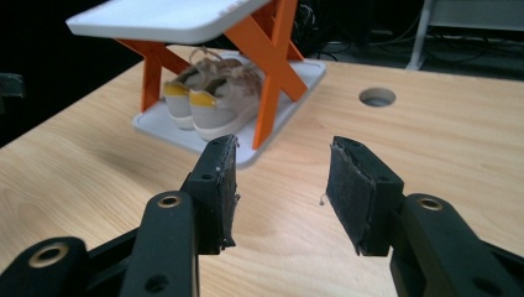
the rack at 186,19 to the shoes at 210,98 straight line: 10.4 centimetres
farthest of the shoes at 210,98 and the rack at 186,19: the shoes
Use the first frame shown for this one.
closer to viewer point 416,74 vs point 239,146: point 239,146
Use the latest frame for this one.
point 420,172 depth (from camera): 28.1 centimetres
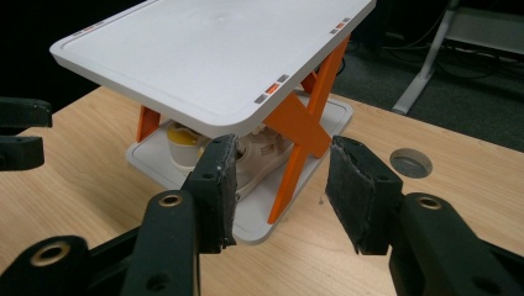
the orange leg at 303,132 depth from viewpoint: 24.9 centimetres
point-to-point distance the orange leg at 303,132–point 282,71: 7.4 centimetres
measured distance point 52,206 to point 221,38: 30.4 centimetres
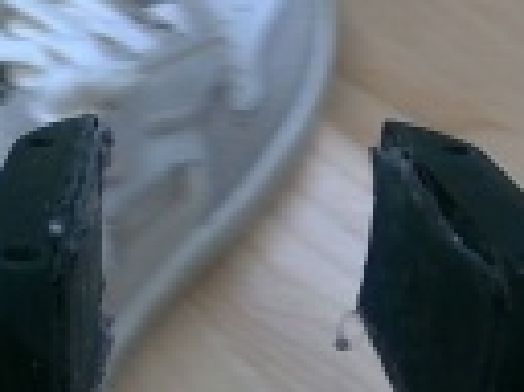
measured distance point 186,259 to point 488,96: 8.9 centimetres
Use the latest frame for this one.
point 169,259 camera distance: 18.0 centimetres
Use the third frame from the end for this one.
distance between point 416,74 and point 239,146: 29.4 centimetres
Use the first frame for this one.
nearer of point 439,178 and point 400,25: point 439,178
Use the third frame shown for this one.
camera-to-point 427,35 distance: 23.1 centimetres
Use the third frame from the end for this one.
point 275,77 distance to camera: 32.0 centimetres
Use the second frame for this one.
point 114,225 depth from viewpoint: 31.3 centimetres
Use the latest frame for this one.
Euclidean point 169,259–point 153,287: 0.7 centimetres
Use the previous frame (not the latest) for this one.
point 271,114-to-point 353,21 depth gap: 5.4 centimetres
